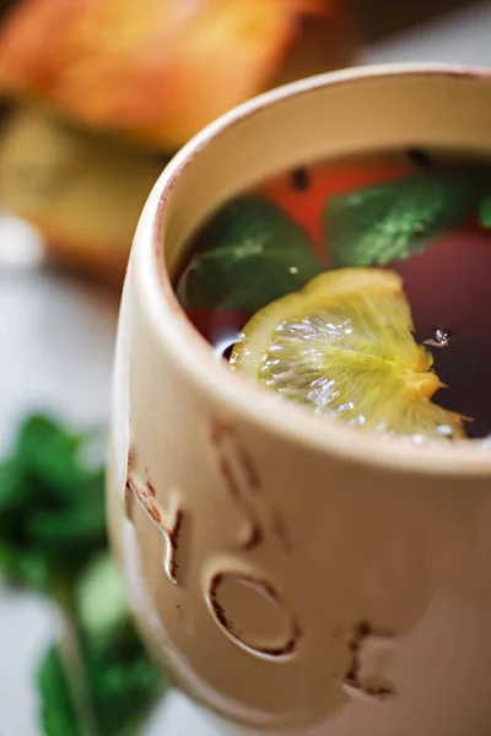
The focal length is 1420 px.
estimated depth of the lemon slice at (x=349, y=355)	20.9 centimeters
